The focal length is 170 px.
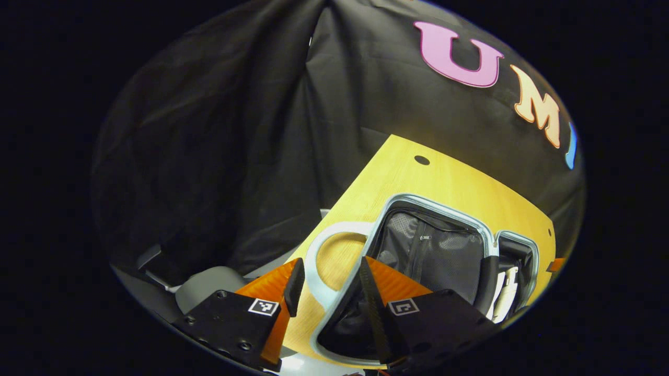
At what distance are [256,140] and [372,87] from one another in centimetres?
47.7

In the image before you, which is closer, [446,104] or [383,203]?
[383,203]

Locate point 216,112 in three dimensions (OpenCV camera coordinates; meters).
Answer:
(-0.314, -0.237, 0.319)

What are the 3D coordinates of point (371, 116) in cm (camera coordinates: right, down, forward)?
(15.5, -34.4, 61.3)

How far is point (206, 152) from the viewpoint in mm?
349

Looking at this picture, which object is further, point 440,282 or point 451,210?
point 451,210

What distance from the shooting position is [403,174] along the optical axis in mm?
411

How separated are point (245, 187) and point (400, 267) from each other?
1.749 feet

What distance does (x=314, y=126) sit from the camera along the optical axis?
0.675 m

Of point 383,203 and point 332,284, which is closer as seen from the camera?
point 332,284

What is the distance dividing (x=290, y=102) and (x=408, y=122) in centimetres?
45.8

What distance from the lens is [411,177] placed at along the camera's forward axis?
40.3 cm

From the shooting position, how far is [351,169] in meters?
0.825

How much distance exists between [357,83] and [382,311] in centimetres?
71.4

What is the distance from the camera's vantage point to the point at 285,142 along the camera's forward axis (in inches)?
23.59

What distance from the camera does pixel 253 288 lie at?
0.256ft

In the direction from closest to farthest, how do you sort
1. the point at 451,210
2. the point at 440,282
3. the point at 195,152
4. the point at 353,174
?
the point at 440,282 < the point at 451,210 < the point at 195,152 < the point at 353,174

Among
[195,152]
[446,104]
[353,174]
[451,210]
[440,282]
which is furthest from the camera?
[353,174]

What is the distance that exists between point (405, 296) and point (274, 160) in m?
0.616

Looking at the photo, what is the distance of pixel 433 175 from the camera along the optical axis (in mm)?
419

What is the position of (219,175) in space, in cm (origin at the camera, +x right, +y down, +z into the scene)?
(-34.7, -4.9, 41.8)

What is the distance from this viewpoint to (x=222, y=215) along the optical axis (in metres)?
0.473

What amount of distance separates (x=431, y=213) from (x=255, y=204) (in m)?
0.580
